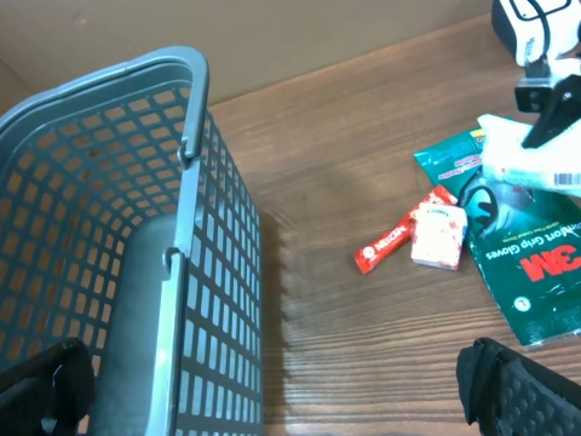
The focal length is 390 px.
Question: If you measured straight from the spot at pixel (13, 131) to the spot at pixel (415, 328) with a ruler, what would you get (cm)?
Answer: Approx. 54.4 cm.

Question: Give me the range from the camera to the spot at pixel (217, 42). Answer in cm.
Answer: Approx. 69.7 cm.

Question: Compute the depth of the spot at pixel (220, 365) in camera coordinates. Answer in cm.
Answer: Approx. 34.2 cm.

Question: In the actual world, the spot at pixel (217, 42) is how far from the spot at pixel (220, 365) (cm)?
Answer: Approx. 57.0 cm.

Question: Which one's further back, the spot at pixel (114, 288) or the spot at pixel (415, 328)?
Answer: The spot at pixel (114, 288).

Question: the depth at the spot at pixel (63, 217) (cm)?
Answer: Approx. 53.9 cm.

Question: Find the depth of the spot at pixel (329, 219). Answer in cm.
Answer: Approx. 57.7 cm.

